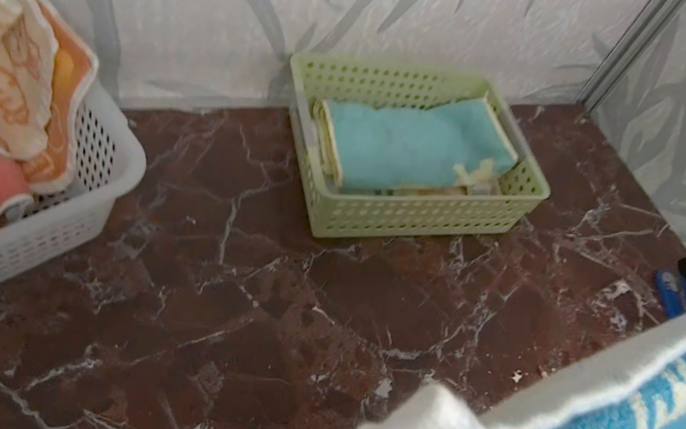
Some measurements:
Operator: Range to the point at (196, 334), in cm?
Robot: About 47.1 cm.
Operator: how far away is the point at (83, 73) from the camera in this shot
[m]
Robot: About 0.457 m.
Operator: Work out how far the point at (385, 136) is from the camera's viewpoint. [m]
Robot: About 0.638 m.
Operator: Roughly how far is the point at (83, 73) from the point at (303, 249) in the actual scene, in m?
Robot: About 0.263 m.
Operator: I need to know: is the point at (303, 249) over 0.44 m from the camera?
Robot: Yes.
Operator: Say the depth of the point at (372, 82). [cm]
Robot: About 65.7 cm.
